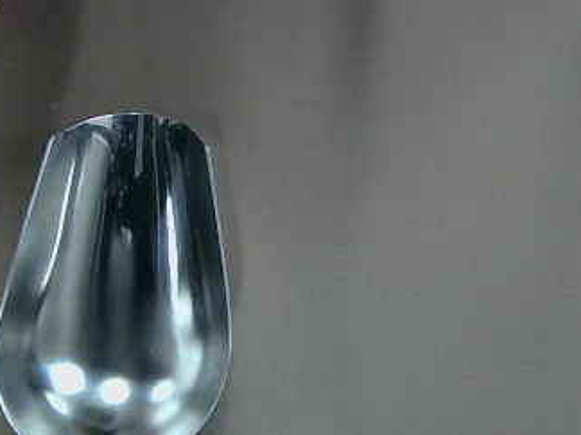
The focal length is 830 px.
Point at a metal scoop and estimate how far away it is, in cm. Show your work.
Location: (113, 324)
Edges: (4, 300), (228, 356)
Apparent size = √((228 − 4)² + (356 − 300)²) = 231 px
True size ≈ 9.7 cm
Distance from the camera = focal length × true size / apparent size = 830 × 9.7 / 231 = 34.9 cm
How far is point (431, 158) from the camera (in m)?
0.385
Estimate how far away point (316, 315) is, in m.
0.385
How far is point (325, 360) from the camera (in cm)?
38.5
